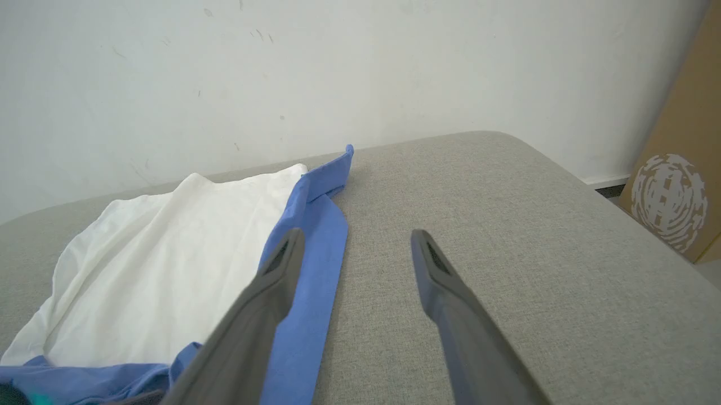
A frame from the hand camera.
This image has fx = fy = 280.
I'd like the distance from the camera to the point at (606, 205). 31.5 cm.
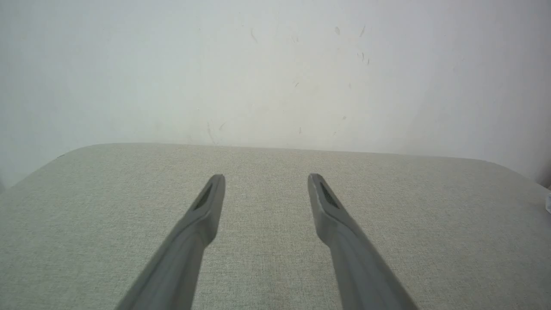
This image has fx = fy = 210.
I'd like the distance from the camera to the point at (198, 240). 7.1 cm.
